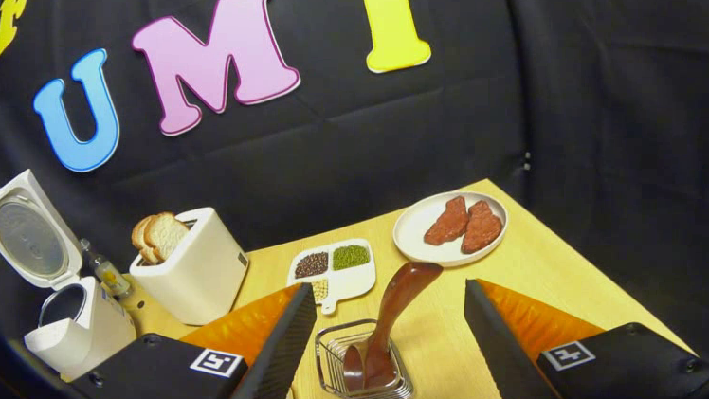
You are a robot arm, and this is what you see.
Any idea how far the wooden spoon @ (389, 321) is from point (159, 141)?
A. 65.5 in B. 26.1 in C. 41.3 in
B. 26.1 in
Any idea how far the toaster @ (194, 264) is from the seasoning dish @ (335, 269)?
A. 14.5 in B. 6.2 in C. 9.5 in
C. 9.5 in
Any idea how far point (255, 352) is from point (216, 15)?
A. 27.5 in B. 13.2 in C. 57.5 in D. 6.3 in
A. 27.5 in
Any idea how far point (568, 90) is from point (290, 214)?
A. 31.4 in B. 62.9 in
A. 31.4 in
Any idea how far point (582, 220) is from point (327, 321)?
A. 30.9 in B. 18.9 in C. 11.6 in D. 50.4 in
A. 30.9 in
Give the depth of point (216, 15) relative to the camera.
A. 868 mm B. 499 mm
B. 499 mm
